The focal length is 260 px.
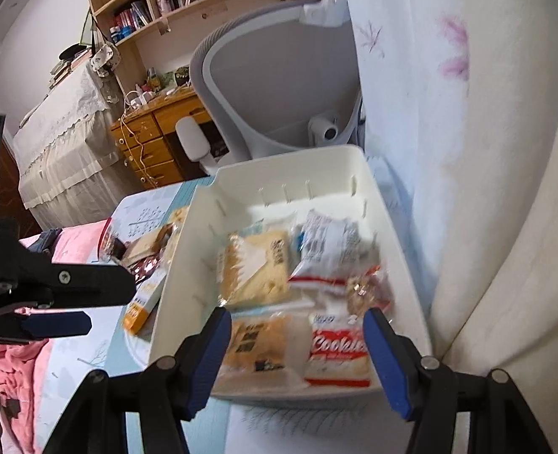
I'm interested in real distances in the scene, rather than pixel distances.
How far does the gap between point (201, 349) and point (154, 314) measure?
30.3 centimetres

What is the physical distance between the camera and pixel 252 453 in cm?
19.1

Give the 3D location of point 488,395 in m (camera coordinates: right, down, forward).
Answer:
(0.066, 0.052, 0.048)

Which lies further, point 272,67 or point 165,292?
point 272,67

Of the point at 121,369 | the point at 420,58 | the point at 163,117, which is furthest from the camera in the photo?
the point at 163,117

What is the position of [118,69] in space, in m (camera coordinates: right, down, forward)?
(-1.015, -0.993, 1.157)

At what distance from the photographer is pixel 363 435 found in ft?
0.601

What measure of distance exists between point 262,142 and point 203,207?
27.2 centimetres

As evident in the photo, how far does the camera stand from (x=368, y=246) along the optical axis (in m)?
0.309

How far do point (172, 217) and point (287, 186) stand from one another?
21.3 cm

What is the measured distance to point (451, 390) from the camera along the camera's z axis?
0.054m

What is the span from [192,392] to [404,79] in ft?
1.308

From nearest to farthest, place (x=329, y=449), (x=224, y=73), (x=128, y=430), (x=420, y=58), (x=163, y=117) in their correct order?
(x=420, y=58) < (x=329, y=449) < (x=128, y=430) < (x=224, y=73) < (x=163, y=117)

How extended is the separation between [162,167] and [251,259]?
1.295 meters

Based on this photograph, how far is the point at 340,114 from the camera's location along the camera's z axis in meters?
0.662

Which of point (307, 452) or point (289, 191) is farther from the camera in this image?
point (289, 191)

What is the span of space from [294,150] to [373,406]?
0.533 metres

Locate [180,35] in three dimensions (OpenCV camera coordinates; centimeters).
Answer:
(-65.9, -124.5, 124.3)

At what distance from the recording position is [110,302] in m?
0.096

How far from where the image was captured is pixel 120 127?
1.182 m

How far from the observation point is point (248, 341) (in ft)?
0.734

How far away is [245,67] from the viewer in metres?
0.425

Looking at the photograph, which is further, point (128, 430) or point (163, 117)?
point (163, 117)
